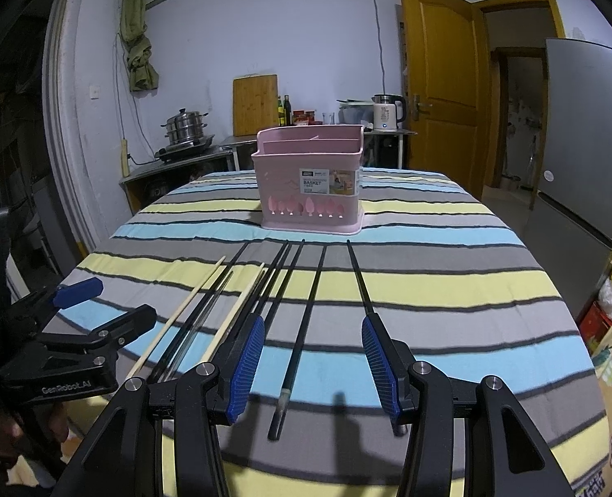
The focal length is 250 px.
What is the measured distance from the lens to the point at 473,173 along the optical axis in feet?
5.49

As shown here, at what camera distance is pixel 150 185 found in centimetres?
138.2

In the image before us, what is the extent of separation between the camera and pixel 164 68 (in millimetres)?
1260

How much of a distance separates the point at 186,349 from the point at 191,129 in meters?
1.49

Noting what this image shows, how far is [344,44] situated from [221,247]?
185.9cm

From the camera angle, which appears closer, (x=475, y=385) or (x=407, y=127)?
(x=475, y=385)

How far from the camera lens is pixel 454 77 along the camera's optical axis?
4.116 ft

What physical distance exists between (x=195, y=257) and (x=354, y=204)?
21.9 cm

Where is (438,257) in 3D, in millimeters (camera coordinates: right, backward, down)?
(154, -266, 10)

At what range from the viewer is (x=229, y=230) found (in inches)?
14.53

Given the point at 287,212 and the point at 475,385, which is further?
the point at 287,212

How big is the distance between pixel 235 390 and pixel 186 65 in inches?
78.96

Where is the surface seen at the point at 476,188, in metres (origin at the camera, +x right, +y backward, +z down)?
(1.449, -1.757, -0.521)

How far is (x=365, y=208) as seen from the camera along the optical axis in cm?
39.9

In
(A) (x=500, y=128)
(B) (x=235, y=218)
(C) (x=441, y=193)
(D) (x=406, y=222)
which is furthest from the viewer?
(A) (x=500, y=128)

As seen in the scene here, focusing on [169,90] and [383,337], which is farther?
[169,90]

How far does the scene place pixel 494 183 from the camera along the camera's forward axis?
8.375 feet

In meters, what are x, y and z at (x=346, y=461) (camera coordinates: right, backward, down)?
(0.024, -0.109, 0.126)

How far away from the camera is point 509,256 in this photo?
0.803 feet

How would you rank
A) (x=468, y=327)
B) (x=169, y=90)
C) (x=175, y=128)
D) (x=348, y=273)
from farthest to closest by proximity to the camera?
(x=169, y=90)
(x=175, y=128)
(x=348, y=273)
(x=468, y=327)

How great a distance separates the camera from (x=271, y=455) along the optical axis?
0.12m

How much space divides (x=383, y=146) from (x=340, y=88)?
21.29 inches

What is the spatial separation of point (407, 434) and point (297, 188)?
0.964ft
